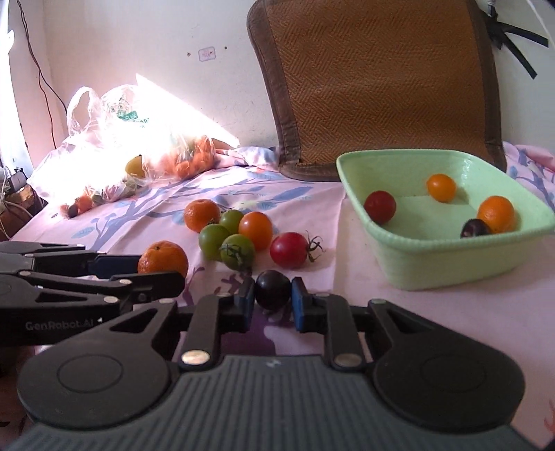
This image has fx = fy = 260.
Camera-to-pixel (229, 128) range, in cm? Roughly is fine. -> 45 cm.
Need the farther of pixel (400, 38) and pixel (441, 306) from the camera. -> Pixel (400, 38).
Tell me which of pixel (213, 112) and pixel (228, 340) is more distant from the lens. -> Pixel (213, 112).
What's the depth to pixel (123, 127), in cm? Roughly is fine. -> 41 cm.
